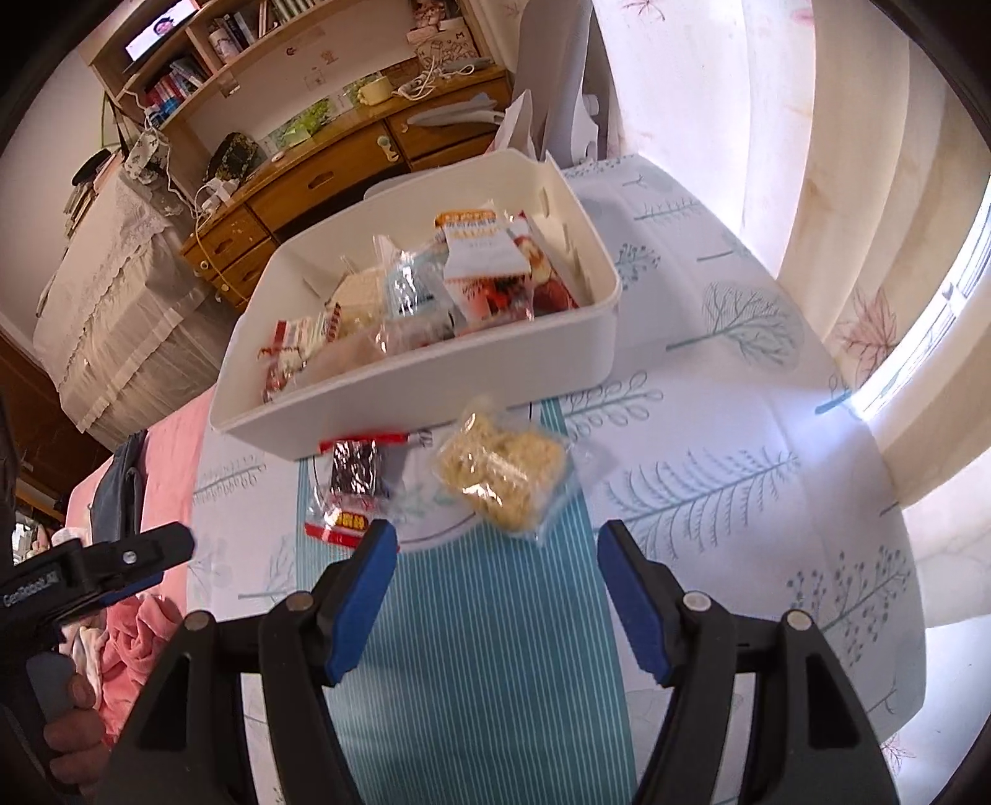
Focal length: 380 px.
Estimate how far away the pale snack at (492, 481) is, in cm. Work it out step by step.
Actual size ≈ 5.6 cm
Edge pixels: (477, 512), (519, 429)
Apparent size = √((519 - 477)² + (512 - 429)²) = 93 px
Depth = focal length · actual size / apparent size = 380 · 5.6 / 93 = 22.9 cm
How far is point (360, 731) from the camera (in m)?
0.190
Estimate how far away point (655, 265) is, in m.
0.294
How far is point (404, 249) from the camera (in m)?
0.387
